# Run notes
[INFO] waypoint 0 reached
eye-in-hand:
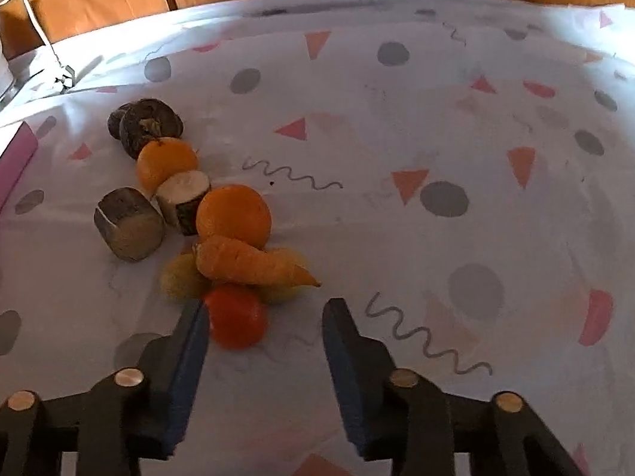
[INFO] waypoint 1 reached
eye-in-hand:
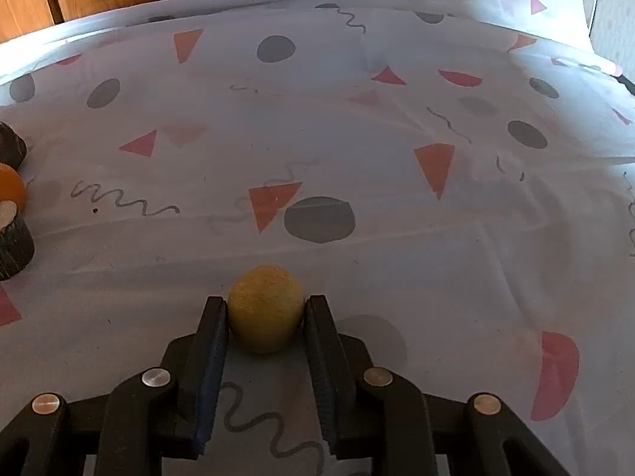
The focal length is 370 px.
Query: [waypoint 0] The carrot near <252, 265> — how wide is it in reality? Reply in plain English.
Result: The carrot near <252, 265> is approximately 1.6 cm in width.
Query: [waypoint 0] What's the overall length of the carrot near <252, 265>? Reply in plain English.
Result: The object referred to as the carrot near <252, 265> is roughly 5.3 cm long.
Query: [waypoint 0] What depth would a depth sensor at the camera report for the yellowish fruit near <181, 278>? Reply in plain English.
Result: The yellowish fruit near <181, 278> sits 17.0 cm from the camera.
